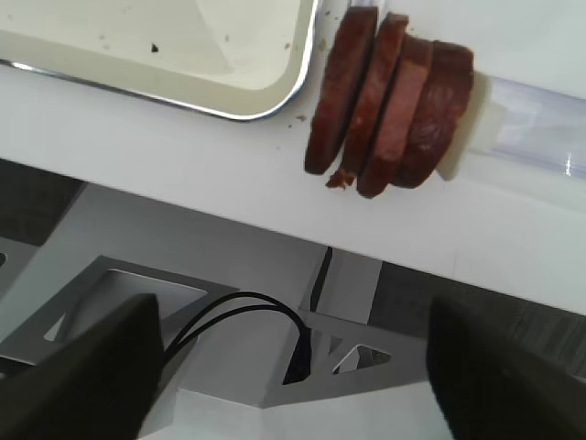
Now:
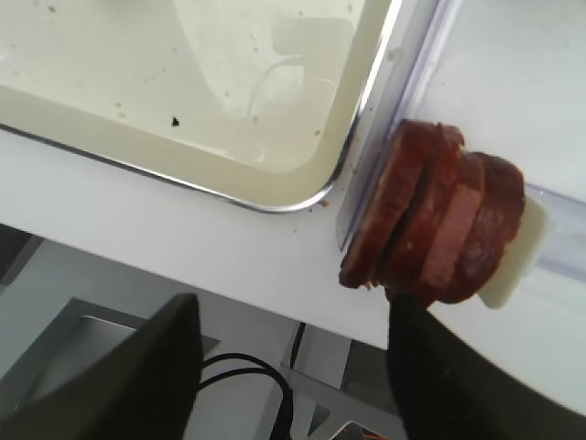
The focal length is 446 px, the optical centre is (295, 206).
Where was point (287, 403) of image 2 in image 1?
[305, 343]
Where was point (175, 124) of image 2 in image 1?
[154, 50]
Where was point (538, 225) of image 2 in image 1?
[483, 92]
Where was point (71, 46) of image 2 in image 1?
out of view
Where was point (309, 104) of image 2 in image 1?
[277, 17]
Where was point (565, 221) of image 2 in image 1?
[537, 112]
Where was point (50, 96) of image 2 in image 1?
[42, 35]
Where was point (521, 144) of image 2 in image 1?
[485, 37]
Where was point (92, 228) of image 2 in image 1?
[94, 160]
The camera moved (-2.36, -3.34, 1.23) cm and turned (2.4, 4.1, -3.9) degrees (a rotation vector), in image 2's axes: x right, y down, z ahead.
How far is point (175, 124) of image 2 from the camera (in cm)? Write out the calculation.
Same point in image 1: (154, 50)
Lens distortion: small
With the camera's turn undone = (154, 50) rotated by (-2.4, -4.1, 3.9) degrees = (131, 57)
Shift in y = 57 − 124 = -67 px
Pixels from centre = 57 − 206 = -149 px
Depth = (focal length × move down − pixels from centre × move ahead) ÷ shift = (446 × (-3.34) − (-149) × 1.23) ÷ (-67) = (-1489.64 − (-183.27)) ÷ (-67) = -1306.37 ÷ (-67) = 19.5 cm
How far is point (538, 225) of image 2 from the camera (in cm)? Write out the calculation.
Same point in image 1: (483, 92)
Lens distortion: small
With the camera's turn undone = (483, 92) rotated by (-2.4, -4.1, 3.9) degrees = (451, 126)
Shift in y = 126 − 225 = -99 px
Pixels from centre = 126 − 206 = -80 px
Depth = (focal length × move down − pixels from centre × move ahead) ÷ shift = (446 × (-3.34) − (-80) × 1.23) ÷ (-99) = (-1489.64 − (-98.4)) ÷ (-99) = -1391.24 ÷ (-99) = 14.1 cm
